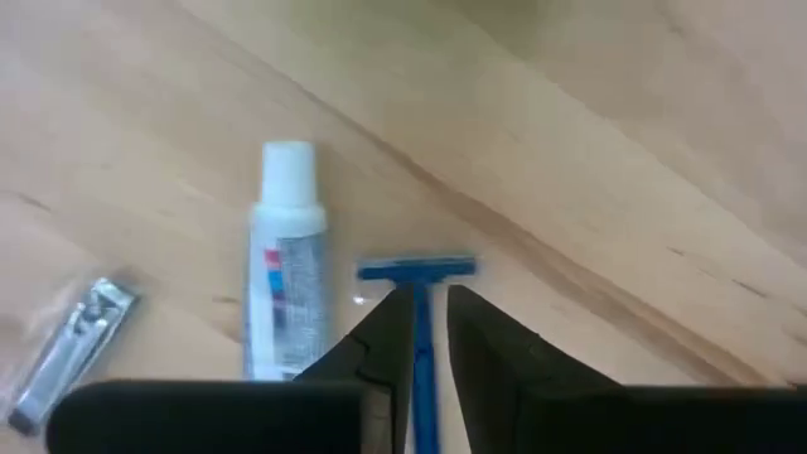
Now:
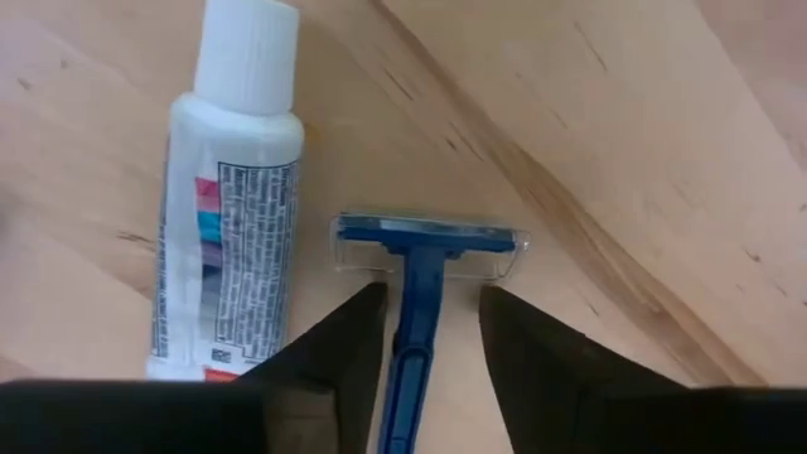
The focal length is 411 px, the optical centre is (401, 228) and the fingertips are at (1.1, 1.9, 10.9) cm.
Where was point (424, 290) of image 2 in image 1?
[420, 307]
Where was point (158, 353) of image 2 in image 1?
[248, 376]
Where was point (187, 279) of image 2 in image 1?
[264, 319]
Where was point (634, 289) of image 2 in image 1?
[586, 288]
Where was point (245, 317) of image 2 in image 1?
[303, 342]
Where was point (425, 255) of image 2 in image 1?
[418, 282]
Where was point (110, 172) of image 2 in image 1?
[212, 259]
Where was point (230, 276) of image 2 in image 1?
[291, 313]
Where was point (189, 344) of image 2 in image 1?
[268, 368]
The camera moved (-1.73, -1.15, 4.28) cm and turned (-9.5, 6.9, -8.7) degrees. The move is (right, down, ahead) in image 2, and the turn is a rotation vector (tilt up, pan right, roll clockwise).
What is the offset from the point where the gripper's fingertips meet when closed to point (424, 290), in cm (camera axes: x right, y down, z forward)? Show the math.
In image 1: (420, 307)
Lens distortion: small
Corrected for the turn = (420, 307) rotated by (9.5, -6.9, 8.7) degrees = (364, 236)
Shift in x = 364 - 424 = -60 px
Pixels from centre = 364 - 401 = -37 px
Depth = (focal length * move right - pixels from centre * move ahead) / shift = (411 * (-1.73) - (-37) * 4.28) / (-60) = (-711.03 - (-158.36)) / (-60) = -552.67 / (-60) = 9.2 cm
Right of the camera = (x - centre x) * depth / focal length = (424 - 401) * 9.2 / 411 = 0.5 cm
Down from the camera = (y - centre y) * depth / focal length = (290 - 228) * 9.2 / 411 = 1.4 cm
Offset = (right, down, depth) - fingertips = (0.5, 1.4, 9.2) - (1.1, 1.9, 10.9) = (-0.6, -0.5, -1.7) cm
Between the fingers? maybe
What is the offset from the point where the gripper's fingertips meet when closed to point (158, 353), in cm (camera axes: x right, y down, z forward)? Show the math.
In image 1: (248, 376)
Lens distortion: small
Corrected for the turn = (248, 376) rotated by (9.5, -6.9, 8.7) degrees = (180, 280)
Shift in y = 280 - 353 = -73 px
Pixels from centre = 280 - 228 = 52 px
Depth = (focal length * move down - pixels from centre * move ahead) / shift = (411 * (-1.15) - 52 * 4.28) / (-73) = (-472.65 - 222.56) / (-73) = -695.21 / (-73) = 9.5 cm
Right of the camera = (x - centre x) * depth / focal length = (158 - 401) * 9.5 / 411 = -5.6 cm
Down from the camera = (y - centre y) * depth / focal length = (353 - 228) * 9.5 / 411 = 2.9 cm
Offset = (right, down, depth) - fingertips = (-5.6, 2.9, 9.5) - (1.1, 1.9, 10.9) = (-6.7, 1.0, -1.4) cm
Between the fingers? no
